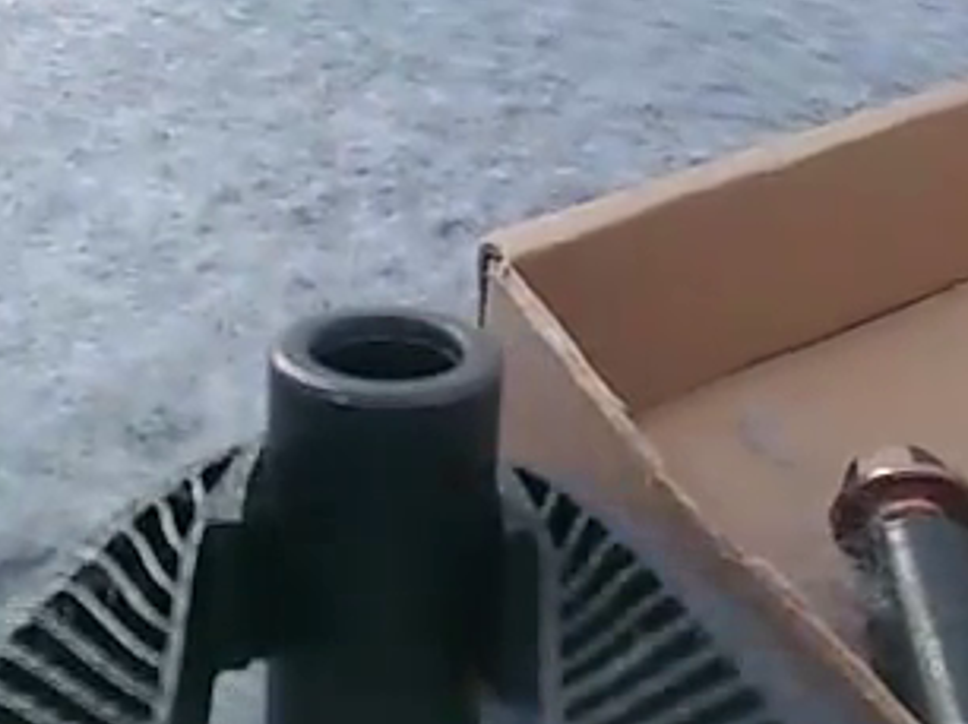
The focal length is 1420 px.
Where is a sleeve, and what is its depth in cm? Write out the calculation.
Pixel: (378, 428)
Opposite edges: (257, 548), (498, 548)
Size in the image = 498 - 257 = 241 px
Physical size: about 2.1 cm
Distance = focal length * physical size / size in the image = 1420 * 2.1 / 241 = 12.4 cm
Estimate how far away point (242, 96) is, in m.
0.327
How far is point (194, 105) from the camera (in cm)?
32.4
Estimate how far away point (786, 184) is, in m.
0.236
